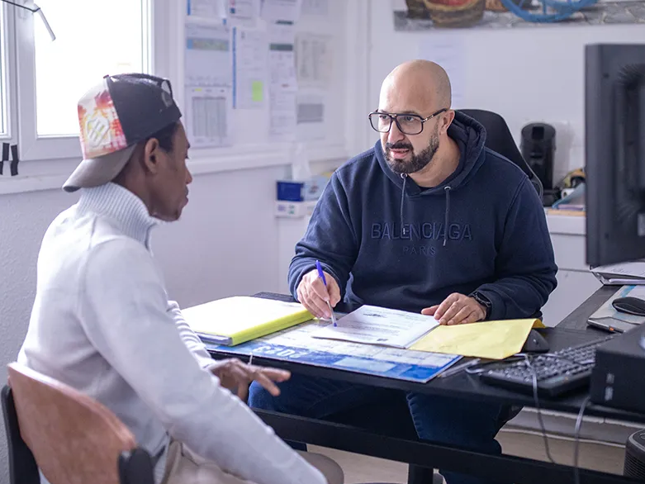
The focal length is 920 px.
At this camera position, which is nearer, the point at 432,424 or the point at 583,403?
the point at 583,403

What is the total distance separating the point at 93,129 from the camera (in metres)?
1.38

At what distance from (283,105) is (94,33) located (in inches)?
40.4

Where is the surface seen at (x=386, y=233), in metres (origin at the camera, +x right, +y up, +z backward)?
(0.15, 0.02, -2.26)

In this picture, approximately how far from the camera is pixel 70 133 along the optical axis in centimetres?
261

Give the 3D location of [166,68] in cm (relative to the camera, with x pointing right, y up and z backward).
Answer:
(-50, 55, -291)

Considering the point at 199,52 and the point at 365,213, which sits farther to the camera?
the point at 199,52

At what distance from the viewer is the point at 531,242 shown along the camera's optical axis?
2.19m

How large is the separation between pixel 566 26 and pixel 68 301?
278 centimetres

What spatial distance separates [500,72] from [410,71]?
1603 mm

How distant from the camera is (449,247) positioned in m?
2.21

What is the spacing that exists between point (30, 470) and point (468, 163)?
1.26m

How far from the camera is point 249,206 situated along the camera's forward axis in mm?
3393

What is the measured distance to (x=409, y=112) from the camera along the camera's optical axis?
2.21 meters

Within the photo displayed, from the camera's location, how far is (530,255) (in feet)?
7.15

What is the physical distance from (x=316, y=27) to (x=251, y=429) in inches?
106

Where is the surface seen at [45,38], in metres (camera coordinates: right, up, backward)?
(-0.75, 0.55, -2.47)

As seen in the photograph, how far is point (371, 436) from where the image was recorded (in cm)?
166

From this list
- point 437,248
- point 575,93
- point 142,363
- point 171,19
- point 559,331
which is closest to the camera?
point 142,363

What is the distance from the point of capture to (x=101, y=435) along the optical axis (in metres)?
1.17

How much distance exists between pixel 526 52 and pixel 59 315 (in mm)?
2770

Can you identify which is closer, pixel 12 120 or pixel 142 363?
pixel 142 363

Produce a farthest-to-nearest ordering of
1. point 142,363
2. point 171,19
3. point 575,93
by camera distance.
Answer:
point 575,93 > point 171,19 > point 142,363
